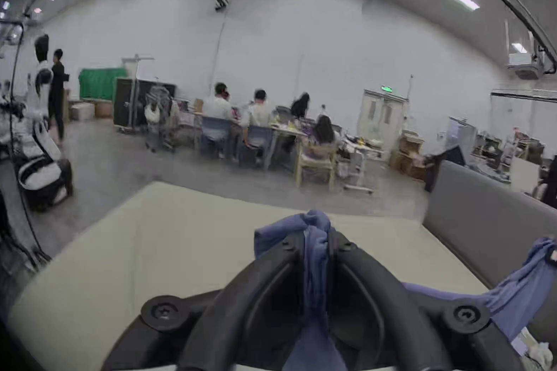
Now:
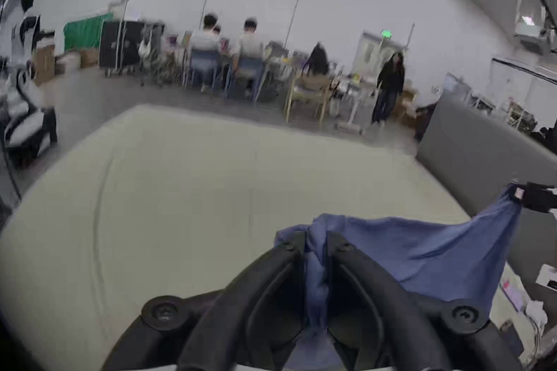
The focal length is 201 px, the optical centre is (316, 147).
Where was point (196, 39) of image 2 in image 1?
[207, 107]
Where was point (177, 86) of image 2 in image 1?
[190, 149]
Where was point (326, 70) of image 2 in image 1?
[332, 139]
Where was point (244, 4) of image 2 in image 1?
[251, 71]
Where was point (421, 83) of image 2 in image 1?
[425, 132]
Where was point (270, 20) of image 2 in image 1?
[276, 85]
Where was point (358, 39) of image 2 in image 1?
[361, 97]
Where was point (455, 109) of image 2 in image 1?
[458, 173]
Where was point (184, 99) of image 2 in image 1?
[196, 166]
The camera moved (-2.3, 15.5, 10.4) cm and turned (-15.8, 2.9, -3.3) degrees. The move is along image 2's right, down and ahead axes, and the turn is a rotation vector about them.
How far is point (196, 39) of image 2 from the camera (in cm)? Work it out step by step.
In image 1: (207, 107)
Lens distortion: too large to triangulate
Estimated depth ≈ 233.0 cm
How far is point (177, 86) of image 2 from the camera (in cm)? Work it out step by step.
In image 1: (190, 149)
Lens distortion: too large to triangulate
Estimated depth ≈ 312.4 cm
